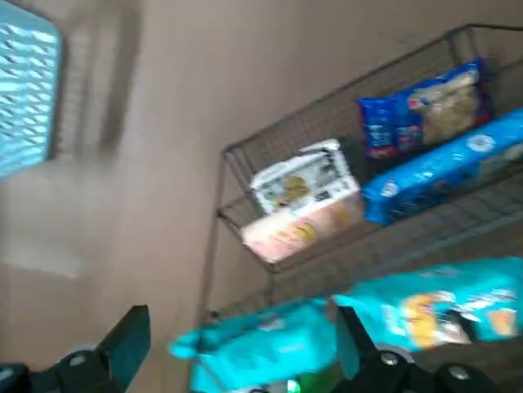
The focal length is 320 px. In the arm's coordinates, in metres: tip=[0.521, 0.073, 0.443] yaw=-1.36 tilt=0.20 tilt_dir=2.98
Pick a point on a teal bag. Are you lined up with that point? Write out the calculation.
Teal bag: pixel (262, 348)
Where the gripper would land: (276, 156)
Gap right in the picture ≈ 0.004 m
Gap up in the picture ≈ -0.071 m
Picture right, in the arm's axes = (cos(yaw), sin(yaw)) = (cos(-1.36), sin(-1.36)) = (0.209, -0.978)
Picture up, in the arm's axes = (-sin(yaw), cos(yaw)) = (0.978, 0.209)
Move = gap right · picture right + gap up · picture up = 0.004 · (0.209, -0.978) + (-0.071) · (0.978, 0.209) = (-0.069, -0.019) m
New position = tip + move = (0.521, 0.073) + (-0.069, -0.019) = (0.452, 0.054) m
Distance to move = √((-0.069)² + (-0.019)²) = 0.072 m
Lined up (within 0.02 m)? 0.072 ≥ 0.02, so no
